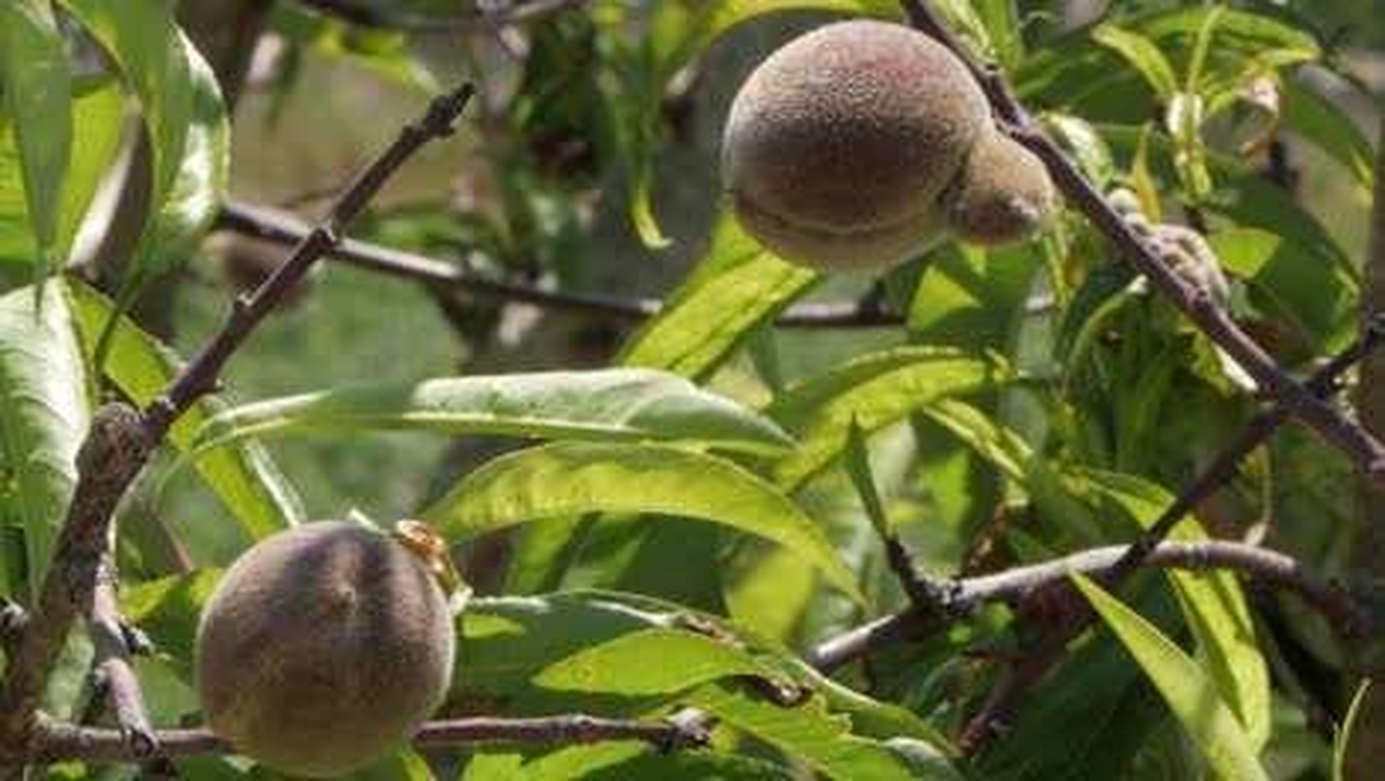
(1) Width of the unripe peach located at (856, 146) please. Report lengths in millimeters.
Solution: approx. 44 mm
